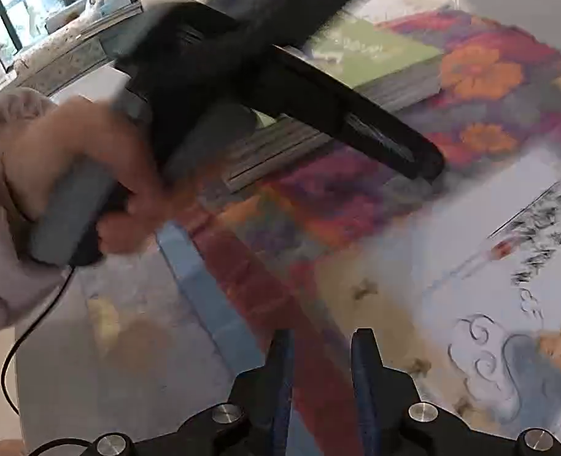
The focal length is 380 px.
Along the camera's viewing axis, point 485,188 is 22.3 centimetres out.
The distance of point 364,45 from point 499,106 is about 13.9 centimetres.
Measured from the camera, the closer of point 499,106 and point 237,26 is point 237,26.
Of the white book near 560,299 and point 364,45, the camera is farther from point 364,45.
